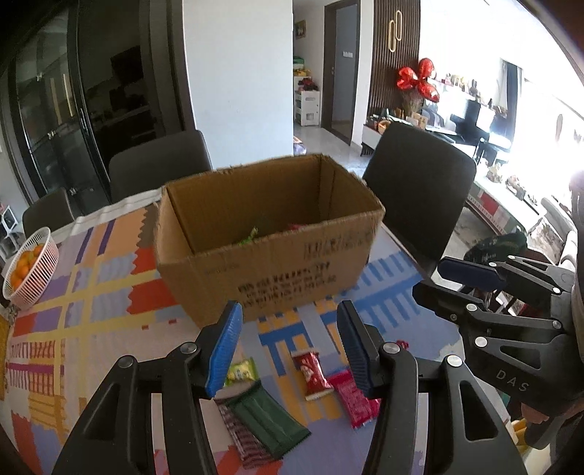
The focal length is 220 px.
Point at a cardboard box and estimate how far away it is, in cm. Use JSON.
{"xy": [270, 240], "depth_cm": 18.8}
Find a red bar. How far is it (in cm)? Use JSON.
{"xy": [312, 373], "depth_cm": 22.6}
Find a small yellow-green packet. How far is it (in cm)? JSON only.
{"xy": [240, 370], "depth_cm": 23.3}
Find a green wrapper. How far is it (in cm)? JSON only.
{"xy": [252, 234], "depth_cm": 35.9}
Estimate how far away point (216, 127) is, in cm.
113.5
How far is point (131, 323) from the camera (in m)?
0.28
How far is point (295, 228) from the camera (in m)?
0.34
